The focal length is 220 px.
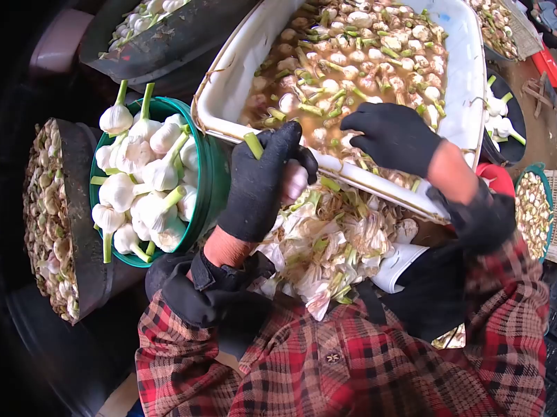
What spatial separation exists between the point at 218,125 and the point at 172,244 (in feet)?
0.70

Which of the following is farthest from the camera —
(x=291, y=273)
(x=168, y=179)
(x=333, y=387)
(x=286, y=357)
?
(x=291, y=273)

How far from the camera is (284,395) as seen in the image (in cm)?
16.0

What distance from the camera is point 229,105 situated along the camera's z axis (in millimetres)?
370

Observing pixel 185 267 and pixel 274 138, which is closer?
pixel 274 138

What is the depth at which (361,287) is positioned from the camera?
0.42 metres

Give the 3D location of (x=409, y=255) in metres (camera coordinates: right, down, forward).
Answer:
(0.291, 0.107, 0.406)

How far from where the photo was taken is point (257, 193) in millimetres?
177

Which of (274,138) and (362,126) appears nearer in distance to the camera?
(274,138)

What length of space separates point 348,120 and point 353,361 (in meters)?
0.28

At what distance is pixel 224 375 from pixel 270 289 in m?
0.28

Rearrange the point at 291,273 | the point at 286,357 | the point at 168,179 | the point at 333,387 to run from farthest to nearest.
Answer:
the point at 291,273, the point at 168,179, the point at 286,357, the point at 333,387

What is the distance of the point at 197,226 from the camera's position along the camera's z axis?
315 millimetres

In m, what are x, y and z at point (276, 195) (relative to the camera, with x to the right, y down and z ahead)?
(-0.002, -0.011, 0.189)

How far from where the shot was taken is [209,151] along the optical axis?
12.60 inches

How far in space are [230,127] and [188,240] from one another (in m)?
0.18

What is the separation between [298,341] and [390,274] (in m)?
0.28

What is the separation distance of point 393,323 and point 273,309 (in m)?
0.23

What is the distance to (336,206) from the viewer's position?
423 millimetres

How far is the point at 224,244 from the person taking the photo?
196mm

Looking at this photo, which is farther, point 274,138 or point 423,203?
point 423,203

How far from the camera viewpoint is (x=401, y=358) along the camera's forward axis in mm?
150

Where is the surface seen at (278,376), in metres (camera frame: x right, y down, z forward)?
(-0.009, 0.183, 0.182)
